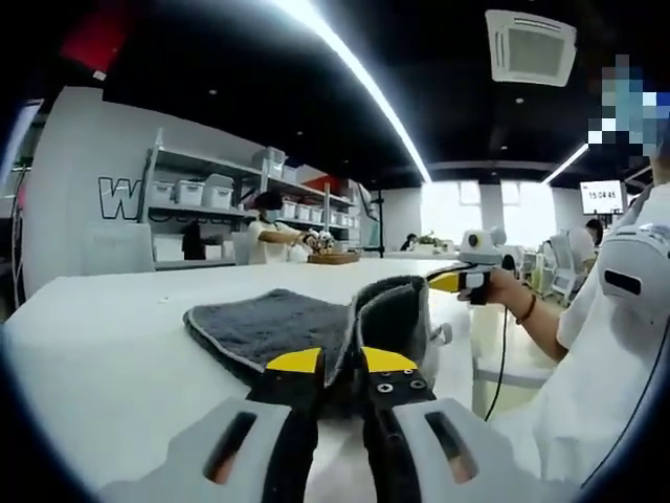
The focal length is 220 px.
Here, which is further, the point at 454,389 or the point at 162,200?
the point at 162,200

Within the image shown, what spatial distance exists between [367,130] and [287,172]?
145.6 cm

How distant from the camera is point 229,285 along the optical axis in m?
0.649

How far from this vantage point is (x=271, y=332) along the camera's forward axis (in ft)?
0.864

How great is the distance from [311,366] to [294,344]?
0.511 feet

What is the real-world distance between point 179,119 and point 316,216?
2.718 m

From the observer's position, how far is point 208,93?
1781mm

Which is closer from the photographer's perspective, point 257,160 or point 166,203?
point 166,203

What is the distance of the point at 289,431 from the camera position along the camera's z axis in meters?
0.049

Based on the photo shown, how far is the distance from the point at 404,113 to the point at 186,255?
3.395m

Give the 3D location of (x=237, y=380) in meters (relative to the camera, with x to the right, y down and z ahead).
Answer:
(-0.095, 0.121, 0.168)

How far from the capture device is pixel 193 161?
1892 mm

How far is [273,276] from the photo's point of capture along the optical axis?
2.888ft

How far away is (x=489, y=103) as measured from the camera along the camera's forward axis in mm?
1952

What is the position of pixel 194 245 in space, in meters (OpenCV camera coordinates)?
(-1.625, -0.071, 2.125)

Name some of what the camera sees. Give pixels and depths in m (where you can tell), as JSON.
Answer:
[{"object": "white table", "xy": [106, 335]}, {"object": "person", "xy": [272, 225]}, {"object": "dark grey towel", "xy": [267, 320], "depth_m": 0.306}]

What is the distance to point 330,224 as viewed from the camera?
4.019 m

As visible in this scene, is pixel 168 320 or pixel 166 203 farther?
pixel 166 203
